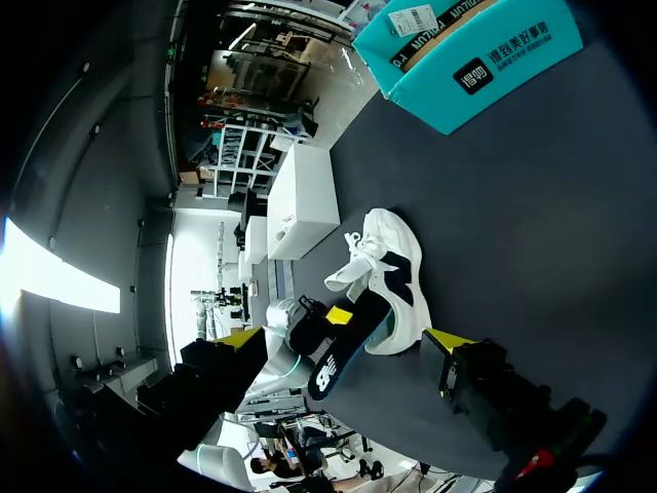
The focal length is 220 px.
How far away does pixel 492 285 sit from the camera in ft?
0.868

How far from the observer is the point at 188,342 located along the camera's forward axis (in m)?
3.456

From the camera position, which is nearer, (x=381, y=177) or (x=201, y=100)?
(x=381, y=177)

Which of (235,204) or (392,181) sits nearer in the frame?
(392,181)

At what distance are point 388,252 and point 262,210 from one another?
3.449 metres

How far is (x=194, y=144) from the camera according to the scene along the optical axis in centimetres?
248.9

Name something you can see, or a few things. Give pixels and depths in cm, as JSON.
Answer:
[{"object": "insole", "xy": [339, 359], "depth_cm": 27.7}, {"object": "shoe", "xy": [395, 271], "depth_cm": 36.7}]

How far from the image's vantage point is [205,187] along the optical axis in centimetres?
429.0

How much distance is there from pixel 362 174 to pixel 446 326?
0.427m

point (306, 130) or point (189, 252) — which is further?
point (189, 252)

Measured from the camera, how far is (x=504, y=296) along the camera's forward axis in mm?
245

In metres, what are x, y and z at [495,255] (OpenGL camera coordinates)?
(0.224, -0.003, -0.263)

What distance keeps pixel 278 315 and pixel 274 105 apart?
3545 mm

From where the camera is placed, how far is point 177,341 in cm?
334.0

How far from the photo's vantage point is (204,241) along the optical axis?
4139 millimetres

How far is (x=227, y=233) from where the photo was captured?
4.378 metres

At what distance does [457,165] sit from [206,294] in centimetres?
179.6

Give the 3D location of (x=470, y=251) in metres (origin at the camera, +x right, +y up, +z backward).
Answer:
(0.200, 0.003, -0.300)
